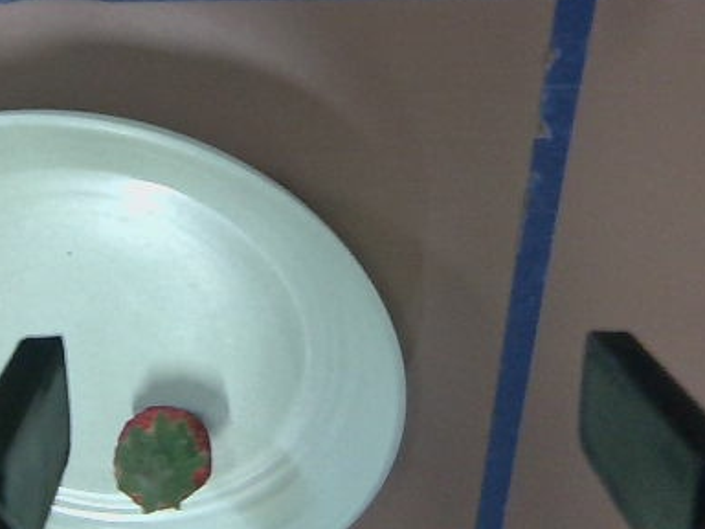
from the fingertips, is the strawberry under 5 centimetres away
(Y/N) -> N
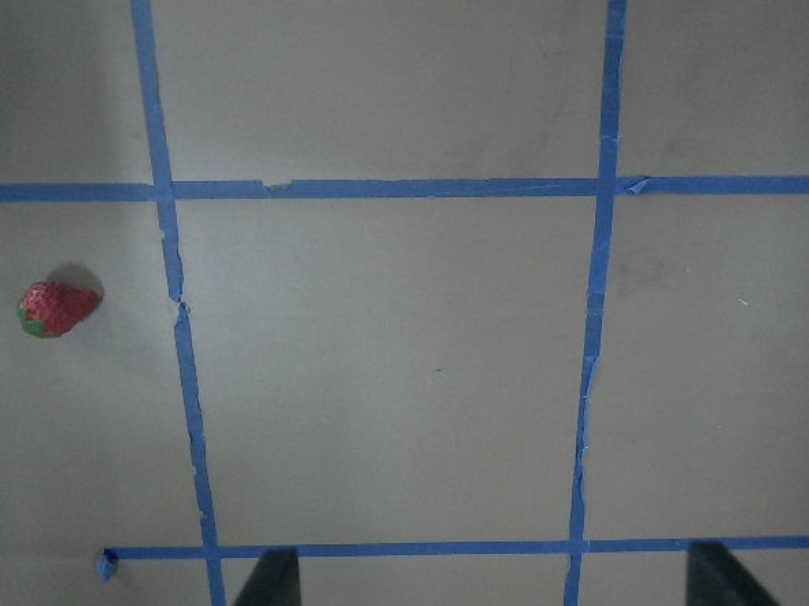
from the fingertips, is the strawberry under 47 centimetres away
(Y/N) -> Y
